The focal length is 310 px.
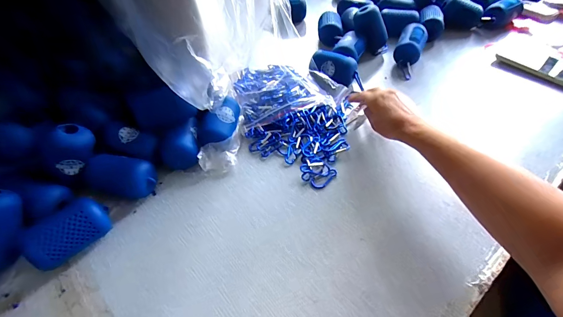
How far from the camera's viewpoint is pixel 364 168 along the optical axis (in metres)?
0.469

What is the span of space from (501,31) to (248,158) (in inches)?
28.74

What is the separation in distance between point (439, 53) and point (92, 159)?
0.701 meters

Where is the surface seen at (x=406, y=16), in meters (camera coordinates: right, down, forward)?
(0.293, -0.332, 0.723)

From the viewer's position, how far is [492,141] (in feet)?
1.887

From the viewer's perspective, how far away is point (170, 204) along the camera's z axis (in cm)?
43.8

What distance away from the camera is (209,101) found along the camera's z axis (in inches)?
18.25

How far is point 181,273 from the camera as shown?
36.7 centimetres

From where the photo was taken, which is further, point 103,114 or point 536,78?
point 536,78

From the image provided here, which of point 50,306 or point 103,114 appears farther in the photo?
point 103,114

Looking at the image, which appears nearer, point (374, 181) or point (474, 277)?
point (474, 277)

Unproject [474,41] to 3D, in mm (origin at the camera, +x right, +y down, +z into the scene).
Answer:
(449, -273, 723)

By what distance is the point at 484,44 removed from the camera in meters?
0.703

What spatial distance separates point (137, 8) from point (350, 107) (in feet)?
1.207

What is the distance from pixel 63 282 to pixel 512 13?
102.9 cm

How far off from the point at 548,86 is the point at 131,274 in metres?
0.779

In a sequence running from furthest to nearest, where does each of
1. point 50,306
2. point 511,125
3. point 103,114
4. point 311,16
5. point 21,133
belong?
point 311,16
point 511,125
point 103,114
point 21,133
point 50,306

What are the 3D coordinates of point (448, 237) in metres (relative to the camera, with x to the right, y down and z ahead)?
(0.208, 0.099, 0.386)

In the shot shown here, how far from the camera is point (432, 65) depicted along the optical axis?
666 mm

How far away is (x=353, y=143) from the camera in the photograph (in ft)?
1.663

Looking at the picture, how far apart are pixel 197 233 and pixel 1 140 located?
0.277 m

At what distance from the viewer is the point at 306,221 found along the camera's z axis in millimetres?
408

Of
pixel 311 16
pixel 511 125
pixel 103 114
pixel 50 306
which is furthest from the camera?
pixel 311 16
